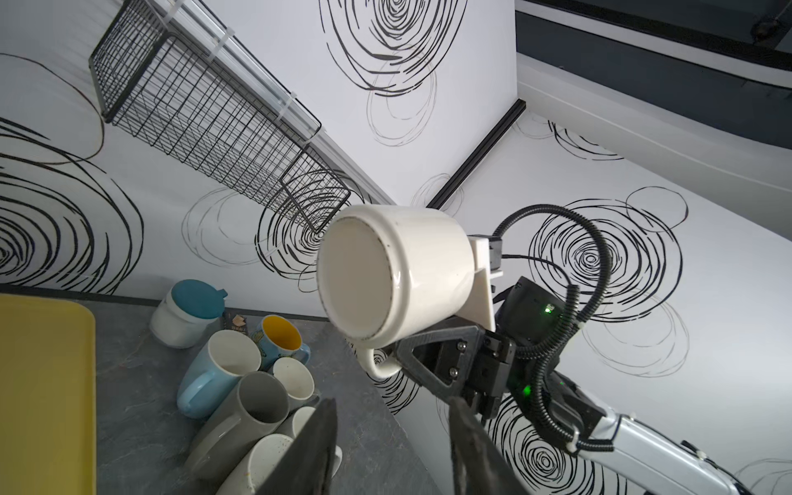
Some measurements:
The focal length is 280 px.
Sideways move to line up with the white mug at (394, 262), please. To line the gripper up with the white mug at (394, 262), it needs to move 0.2 cm to the right.
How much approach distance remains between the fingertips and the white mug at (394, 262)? To be level with the white mug at (394, 262), the gripper must still advance 6.5 cm.
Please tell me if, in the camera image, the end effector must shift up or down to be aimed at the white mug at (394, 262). To be aimed dead at the white mug at (394, 262), I should move in my camera view up.
